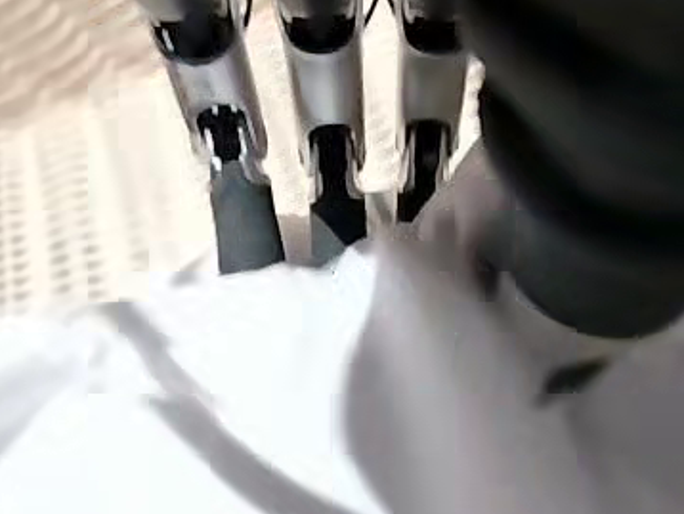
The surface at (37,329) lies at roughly 5 inches from the camera.
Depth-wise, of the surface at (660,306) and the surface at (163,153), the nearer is the surface at (660,306).
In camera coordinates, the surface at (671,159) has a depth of 2 inches.
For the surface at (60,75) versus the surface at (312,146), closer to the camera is the surface at (312,146).
